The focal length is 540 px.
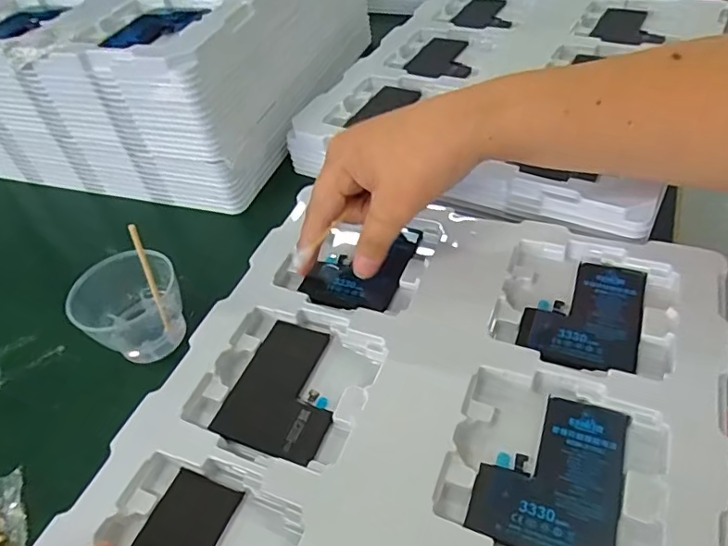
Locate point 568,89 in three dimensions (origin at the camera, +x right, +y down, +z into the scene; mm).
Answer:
(108, -97, 285)

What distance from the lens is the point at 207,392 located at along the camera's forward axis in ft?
0.985

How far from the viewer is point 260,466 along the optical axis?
26.3 cm

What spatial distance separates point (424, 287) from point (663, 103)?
16.0cm

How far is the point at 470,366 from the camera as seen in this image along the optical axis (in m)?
0.285

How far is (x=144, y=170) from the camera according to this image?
440 mm

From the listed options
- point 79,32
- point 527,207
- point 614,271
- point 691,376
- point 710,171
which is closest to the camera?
point 691,376

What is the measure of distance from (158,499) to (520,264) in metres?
0.241

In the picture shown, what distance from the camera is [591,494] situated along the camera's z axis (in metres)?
0.239

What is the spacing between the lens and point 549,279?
335 mm

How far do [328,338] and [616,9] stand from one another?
444 millimetres

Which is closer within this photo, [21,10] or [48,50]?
[48,50]

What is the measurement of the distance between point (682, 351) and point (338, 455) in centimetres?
18.2

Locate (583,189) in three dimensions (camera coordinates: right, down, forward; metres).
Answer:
(0.139, -0.053, 0.343)

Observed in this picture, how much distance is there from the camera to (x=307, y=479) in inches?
10.04

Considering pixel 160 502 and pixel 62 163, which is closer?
pixel 160 502

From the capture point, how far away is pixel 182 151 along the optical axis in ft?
1.340

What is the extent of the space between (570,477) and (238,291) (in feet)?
0.709

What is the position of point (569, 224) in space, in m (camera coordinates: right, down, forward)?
(0.134, -0.032, 0.354)

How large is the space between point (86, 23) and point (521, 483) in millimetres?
443

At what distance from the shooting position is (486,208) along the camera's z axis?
38.1cm

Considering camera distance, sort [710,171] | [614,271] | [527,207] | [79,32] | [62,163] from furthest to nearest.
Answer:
[62,163] > [79,32] > [527,207] > [614,271] > [710,171]
